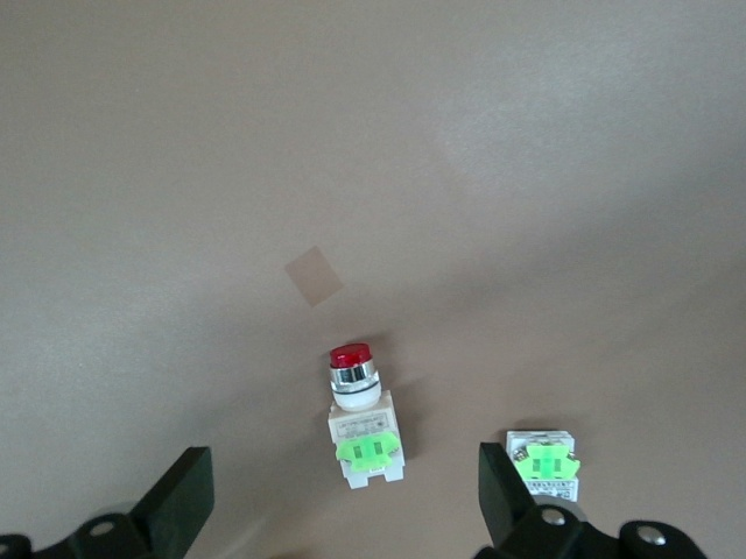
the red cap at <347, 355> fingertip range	93 mm.
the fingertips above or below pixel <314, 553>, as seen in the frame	Above.
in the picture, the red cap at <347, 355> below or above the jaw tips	Above.
